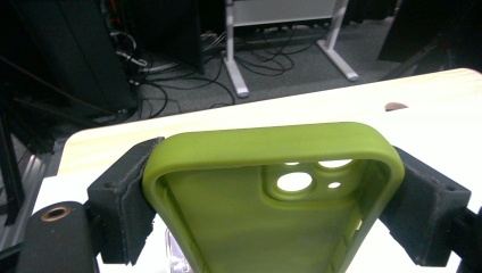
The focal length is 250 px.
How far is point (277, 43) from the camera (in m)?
1.871
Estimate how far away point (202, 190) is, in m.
0.082
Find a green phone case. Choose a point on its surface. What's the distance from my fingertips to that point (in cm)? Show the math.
Where the fingertips would meet: pixel (261, 153), depth: about 11.4 cm
Green phone case: pixel (267, 146), depth: about 6.8 cm
Forward = object depth - fingertip depth = 6.8 - 11.4 = -4.6 cm
Right of the fingertips: about -0.2 cm
Down from the fingertips: about -0.5 cm
Distance = sqrt(forward^2 + right^2 + down^2) = sqrt((-4.6)^2 + (-0.2)^2 + (-0.5)^2) = 4.6 cm
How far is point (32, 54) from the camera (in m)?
0.970
